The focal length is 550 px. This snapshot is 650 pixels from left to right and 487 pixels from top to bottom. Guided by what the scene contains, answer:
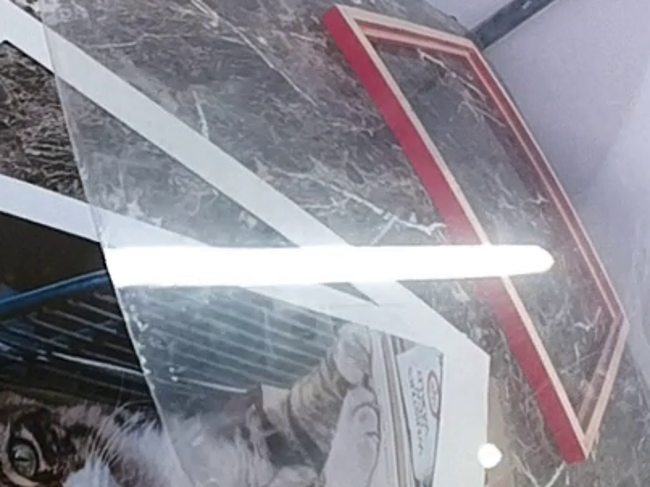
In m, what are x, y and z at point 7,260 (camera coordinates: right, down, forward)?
(-0.116, 0.005, 0.179)

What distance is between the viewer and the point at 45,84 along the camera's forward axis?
0.230 meters

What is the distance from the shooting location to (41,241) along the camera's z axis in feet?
0.630

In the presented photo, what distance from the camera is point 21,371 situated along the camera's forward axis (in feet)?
0.540

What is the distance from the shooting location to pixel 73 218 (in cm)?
20.6

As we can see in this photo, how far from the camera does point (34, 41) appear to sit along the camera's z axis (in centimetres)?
23.5

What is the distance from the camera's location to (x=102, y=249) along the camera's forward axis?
21.0 cm

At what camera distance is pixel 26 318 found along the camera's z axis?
0.174 meters

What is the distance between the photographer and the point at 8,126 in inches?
8.14

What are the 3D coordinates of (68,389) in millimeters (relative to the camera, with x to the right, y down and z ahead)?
(-89, 50, 174)

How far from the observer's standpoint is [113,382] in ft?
0.614
